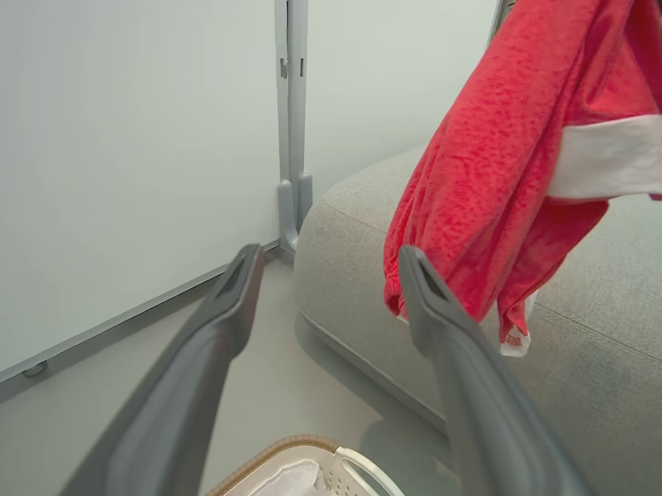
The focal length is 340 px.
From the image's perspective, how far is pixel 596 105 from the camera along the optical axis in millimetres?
145

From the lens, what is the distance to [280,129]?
732mm

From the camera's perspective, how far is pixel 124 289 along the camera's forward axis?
61.3cm

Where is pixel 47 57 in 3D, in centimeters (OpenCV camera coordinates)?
(-36.5, -24.5, 39.5)

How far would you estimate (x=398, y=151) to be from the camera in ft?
3.736

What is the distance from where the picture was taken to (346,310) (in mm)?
517

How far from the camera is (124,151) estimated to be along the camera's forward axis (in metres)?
0.515

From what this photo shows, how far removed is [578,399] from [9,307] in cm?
75.6

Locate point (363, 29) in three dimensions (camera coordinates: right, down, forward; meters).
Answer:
(0.079, -0.526, 0.784)

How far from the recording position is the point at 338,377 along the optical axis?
636mm

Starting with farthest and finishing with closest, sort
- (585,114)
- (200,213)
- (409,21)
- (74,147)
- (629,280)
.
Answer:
1. (409,21)
2. (200,213)
3. (74,147)
4. (629,280)
5. (585,114)

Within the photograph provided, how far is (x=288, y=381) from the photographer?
2.047ft

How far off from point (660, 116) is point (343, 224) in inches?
14.85

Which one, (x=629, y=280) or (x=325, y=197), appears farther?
(x=325, y=197)

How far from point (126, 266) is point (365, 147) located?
698mm

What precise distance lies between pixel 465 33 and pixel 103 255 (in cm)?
127.6

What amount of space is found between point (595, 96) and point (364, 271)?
1.139 ft

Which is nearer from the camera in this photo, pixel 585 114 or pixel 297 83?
pixel 585 114

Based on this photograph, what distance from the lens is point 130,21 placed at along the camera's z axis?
44.5cm

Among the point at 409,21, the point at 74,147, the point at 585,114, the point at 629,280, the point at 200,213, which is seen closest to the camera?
the point at 585,114

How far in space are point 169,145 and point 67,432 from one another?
49.8 cm

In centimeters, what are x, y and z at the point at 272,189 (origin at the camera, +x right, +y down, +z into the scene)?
(-13.8, -14.1, 79.0)
